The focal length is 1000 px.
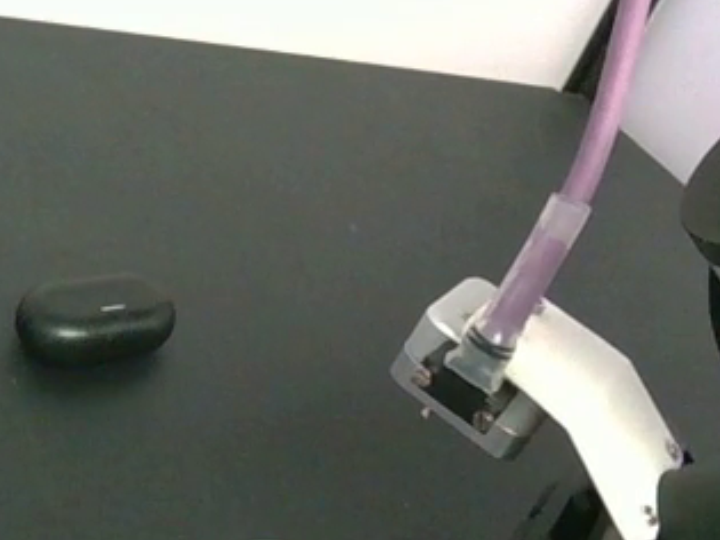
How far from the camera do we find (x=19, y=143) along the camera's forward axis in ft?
1.682

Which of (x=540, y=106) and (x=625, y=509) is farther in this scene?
(x=540, y=106)

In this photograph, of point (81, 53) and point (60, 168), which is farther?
point (81, 53)

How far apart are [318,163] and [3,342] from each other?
0.895 ft

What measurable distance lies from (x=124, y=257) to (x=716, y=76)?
0.603m

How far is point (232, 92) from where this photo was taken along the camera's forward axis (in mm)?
656

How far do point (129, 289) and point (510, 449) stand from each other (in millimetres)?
212

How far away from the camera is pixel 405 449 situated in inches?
17.01

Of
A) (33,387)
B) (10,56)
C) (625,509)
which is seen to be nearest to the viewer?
(625,509)

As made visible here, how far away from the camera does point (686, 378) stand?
0.580 meters

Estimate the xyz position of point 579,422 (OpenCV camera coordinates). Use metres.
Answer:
(0.053, 0.037, 0.237)

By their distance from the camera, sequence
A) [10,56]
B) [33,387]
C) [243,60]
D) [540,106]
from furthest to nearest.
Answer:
[540,106], [243,60], [10,56], [33,387]

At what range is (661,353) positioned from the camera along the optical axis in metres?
0.595

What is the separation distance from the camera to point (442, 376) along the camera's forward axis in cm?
24.4

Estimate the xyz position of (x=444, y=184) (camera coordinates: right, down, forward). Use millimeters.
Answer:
(56, -57, 667)

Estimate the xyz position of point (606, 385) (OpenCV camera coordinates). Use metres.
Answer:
(0.060, 0.028, 0.240)

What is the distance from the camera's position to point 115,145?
0.549m

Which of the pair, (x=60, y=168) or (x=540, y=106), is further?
(x=540, y=106)

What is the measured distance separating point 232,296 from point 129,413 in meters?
0.103

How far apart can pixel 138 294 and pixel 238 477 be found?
0.088 m

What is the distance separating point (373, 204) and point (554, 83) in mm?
433

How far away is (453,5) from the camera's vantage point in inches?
33.01

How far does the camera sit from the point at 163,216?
0.508 m
